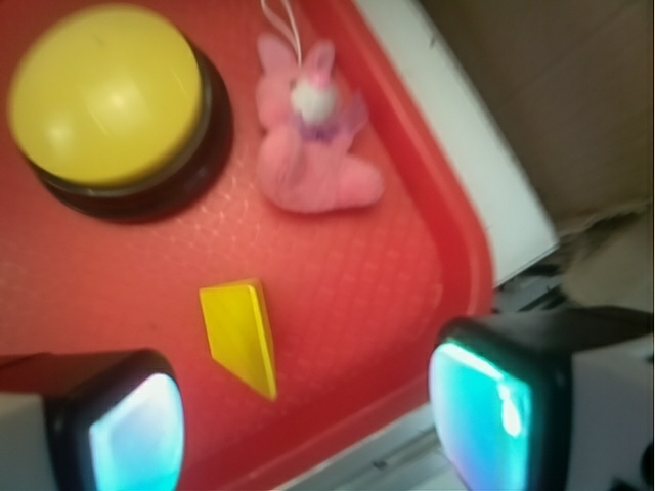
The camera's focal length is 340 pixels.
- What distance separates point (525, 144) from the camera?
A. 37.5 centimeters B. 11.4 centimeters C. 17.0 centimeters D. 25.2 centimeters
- C.
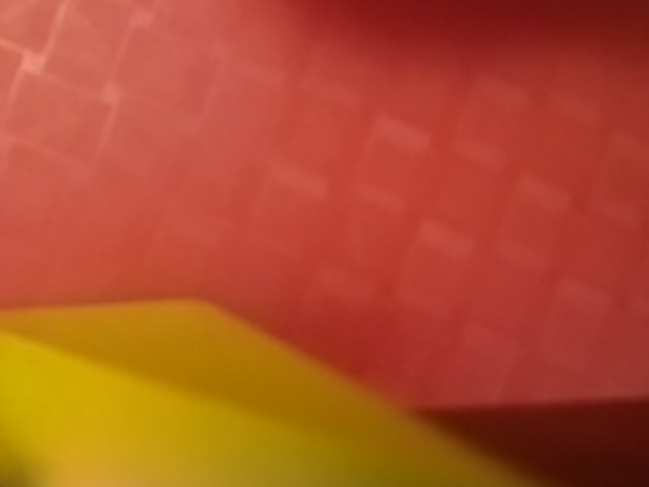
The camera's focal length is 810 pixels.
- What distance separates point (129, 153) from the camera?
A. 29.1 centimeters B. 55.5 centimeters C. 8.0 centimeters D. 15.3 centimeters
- C.
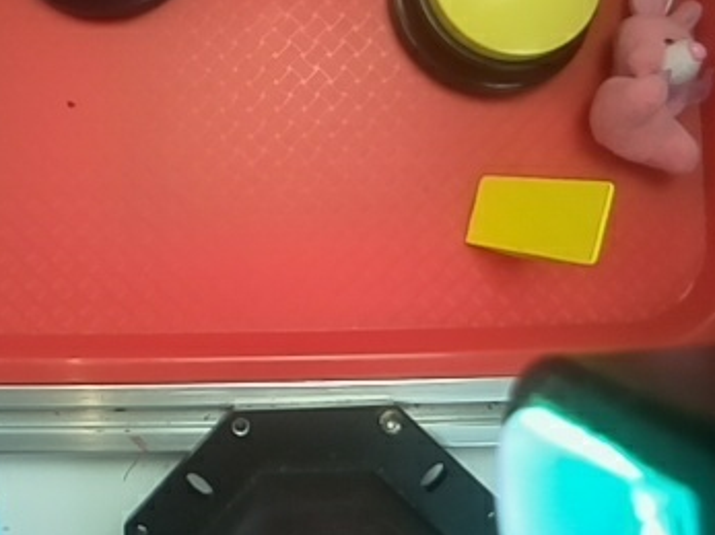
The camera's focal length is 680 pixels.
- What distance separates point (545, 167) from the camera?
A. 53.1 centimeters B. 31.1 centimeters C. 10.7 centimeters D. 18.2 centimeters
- B.
